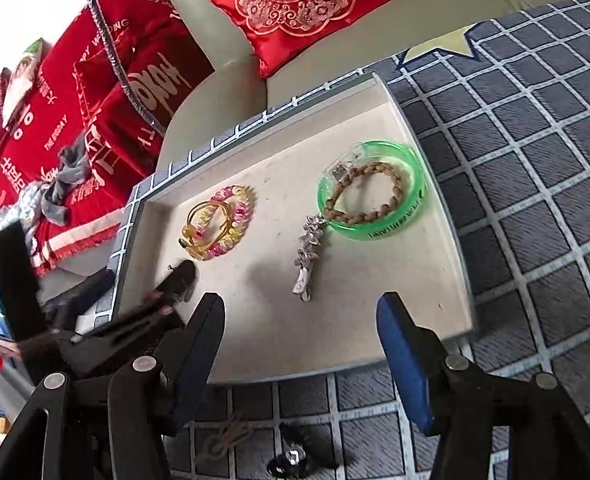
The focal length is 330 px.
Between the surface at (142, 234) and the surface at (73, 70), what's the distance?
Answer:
Estimated: 138.2 cm.
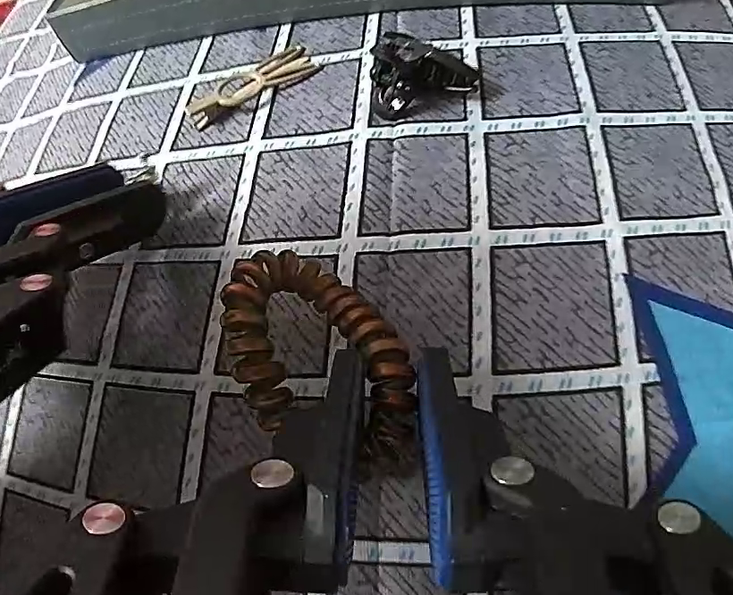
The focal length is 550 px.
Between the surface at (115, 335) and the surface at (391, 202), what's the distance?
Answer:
Estimated: 10.0 cm.
